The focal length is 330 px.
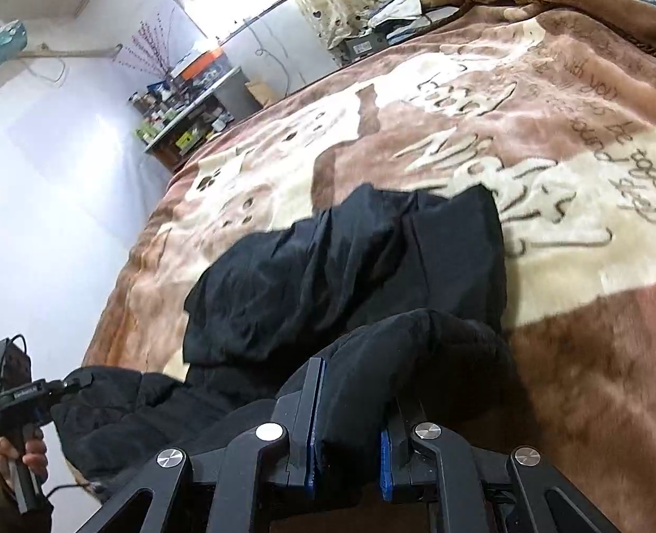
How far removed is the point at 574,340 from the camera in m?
0.238

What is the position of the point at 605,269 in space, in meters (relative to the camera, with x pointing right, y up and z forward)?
(0.288, 0.003, 0.251)

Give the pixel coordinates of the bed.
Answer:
(639, 302)

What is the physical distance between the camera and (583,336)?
0.234m

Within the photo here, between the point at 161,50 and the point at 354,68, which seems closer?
the point at 354,68

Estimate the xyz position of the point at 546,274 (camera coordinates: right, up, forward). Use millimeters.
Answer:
(231, -5, 293)

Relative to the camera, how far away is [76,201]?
1415 millimetres

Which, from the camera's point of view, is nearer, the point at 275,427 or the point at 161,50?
the point at 275,427

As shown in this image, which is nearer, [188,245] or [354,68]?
[188,245]

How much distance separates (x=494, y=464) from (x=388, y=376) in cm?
4.1

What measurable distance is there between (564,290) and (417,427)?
0.292 meters

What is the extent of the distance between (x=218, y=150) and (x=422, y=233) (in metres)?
1.198

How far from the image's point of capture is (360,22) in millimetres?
1529

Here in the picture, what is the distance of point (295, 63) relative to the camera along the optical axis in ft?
6.062

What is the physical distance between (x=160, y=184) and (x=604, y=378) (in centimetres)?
236.8

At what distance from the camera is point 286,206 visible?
2.256 feet

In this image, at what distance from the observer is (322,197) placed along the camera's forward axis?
63.0 centimetres

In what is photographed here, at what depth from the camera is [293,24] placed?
162.4 centimetres

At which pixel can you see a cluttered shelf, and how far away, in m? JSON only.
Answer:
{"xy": [183, 112], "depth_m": 1.755}
